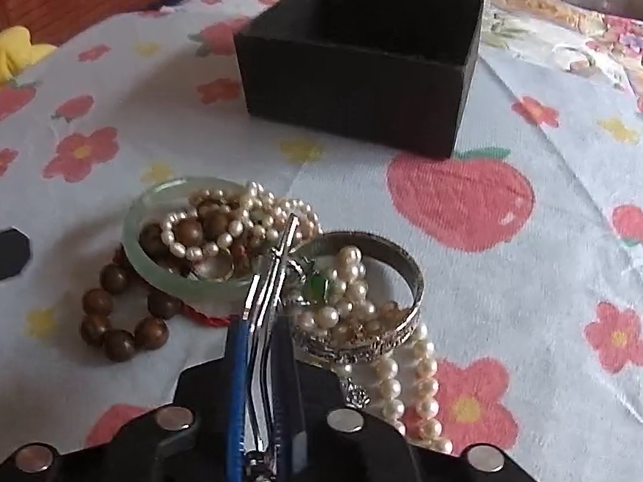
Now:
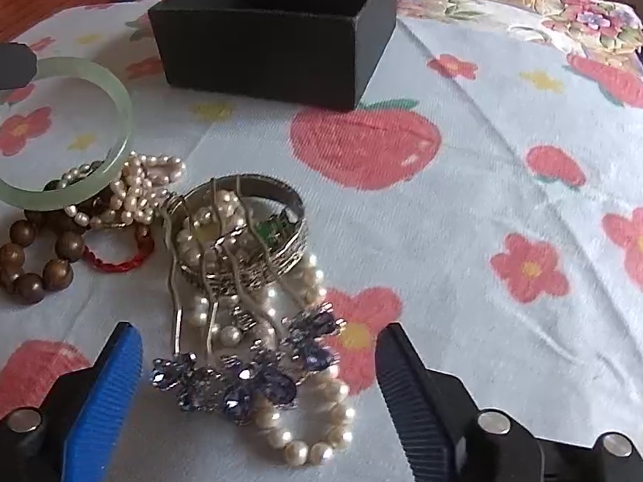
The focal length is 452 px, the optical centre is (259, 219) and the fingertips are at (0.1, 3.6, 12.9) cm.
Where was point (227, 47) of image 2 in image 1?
[320, 83]
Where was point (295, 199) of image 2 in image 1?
[412, 266]
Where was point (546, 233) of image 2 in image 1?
[631, 301]
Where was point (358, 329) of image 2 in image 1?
[469, 403]
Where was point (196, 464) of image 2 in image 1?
out of view
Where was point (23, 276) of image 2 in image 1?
[112, 332]
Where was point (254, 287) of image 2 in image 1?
[370, 358]
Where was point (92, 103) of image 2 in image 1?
[164, 128]
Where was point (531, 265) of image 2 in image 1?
[619, 334]
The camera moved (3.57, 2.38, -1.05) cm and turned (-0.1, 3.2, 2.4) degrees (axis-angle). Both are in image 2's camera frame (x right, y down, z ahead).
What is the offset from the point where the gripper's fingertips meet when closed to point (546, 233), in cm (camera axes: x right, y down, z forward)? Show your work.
Same point in image 1: (631, 301)
Lens distortion: too large to triangulate
Depth ≈ 17.2 cm
Right of the camera ≈ 12.8 cm
Down from the camera ≈ 0.6 cm
Offset = (right, down, depth) - fingertips = (12.8, 0.6, 17.2) - (0.1, 3.6, 12.9) = (12.7, -3.0, 4.3) cm
Between the fingers? no
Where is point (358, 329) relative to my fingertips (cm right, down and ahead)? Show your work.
Same point in image 1: (469, 403)
Lens distortion: too large to triangulate
Depth ≈ 15.6 cm
Right of the camera ≈ 3.6 cm
Down from the camera ≈ 4.0 cm
Offset = (right, down, depth) - fingertips = (3.6, 4.0, 15.6) - (0.1, 3.6, 12.9) = (3.5, 0.4, 2.7) cm
Between the fingers? no
